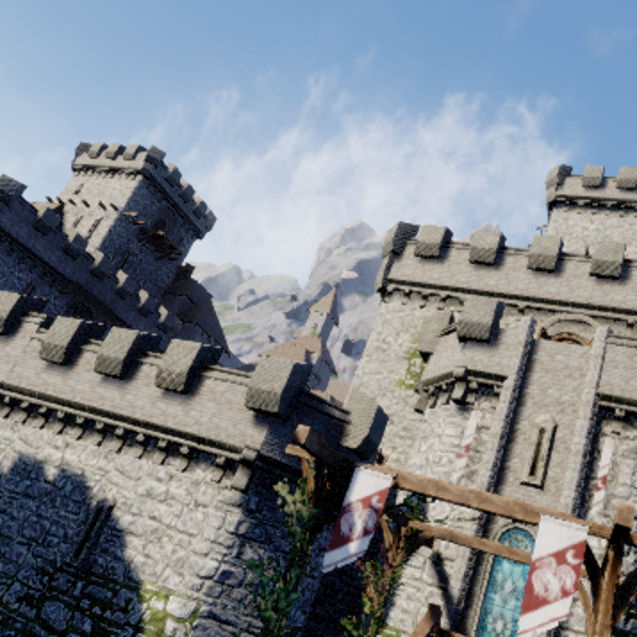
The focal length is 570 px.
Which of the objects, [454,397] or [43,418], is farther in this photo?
[43,418]

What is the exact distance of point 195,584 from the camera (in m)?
17.9

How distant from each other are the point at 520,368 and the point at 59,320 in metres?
18.5

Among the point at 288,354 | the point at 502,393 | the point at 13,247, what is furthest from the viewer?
the point at 288,354

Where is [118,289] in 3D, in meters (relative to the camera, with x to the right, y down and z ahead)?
(-17.04, -2.24, 54.10)

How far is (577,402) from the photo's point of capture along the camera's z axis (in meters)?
19.9

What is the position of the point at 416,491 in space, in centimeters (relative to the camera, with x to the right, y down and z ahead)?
(198, 346, 1097)

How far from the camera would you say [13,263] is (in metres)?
46.9

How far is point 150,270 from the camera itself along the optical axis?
2577 inches

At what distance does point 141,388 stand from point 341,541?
44.3ft

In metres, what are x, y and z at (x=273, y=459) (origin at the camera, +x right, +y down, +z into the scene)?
(-1.37, 4.72, 19.08)

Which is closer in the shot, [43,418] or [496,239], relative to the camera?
[43,418]

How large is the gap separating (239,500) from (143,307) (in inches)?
1595

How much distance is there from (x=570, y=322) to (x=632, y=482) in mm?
9417

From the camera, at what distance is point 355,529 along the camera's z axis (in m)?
10.7

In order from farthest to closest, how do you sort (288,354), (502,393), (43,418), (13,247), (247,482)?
(288,354), (13,247), (43,418), (502,393), (247,482)

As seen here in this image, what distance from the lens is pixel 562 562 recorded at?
8.92m

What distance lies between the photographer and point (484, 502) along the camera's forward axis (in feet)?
33.9

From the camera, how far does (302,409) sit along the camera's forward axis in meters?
19.9

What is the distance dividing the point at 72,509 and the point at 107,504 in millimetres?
1545

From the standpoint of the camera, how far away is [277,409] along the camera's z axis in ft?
62.2

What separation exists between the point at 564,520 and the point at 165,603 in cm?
1353

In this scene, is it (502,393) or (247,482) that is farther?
(502,393)
